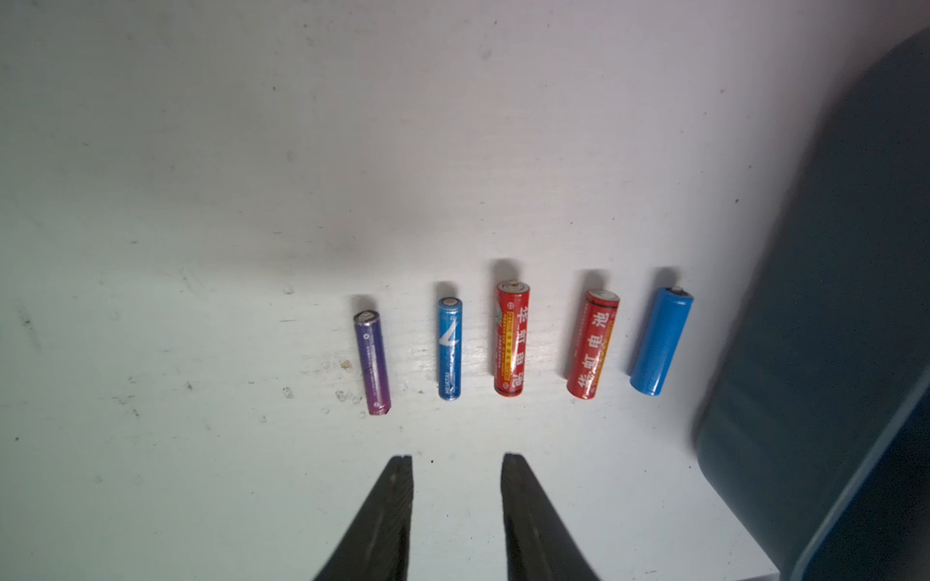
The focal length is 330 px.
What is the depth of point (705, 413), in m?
0.187
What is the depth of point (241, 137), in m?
0.106
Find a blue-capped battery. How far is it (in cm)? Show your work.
Position in the image: (673, 301)
Edges: (641, 392), (678, 287)
Size in pixels = sqrt((678 - 641)**2 + (392 - 287)**2) = 111 px
Real size ~ 5.0 cm
Distance = focal length * real size / size in pixels = 330 * 5.0 / 111 = 14.9 cm
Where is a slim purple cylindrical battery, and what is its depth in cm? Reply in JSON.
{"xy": [366, 319], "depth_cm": 12.5}
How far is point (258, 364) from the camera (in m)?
0.133
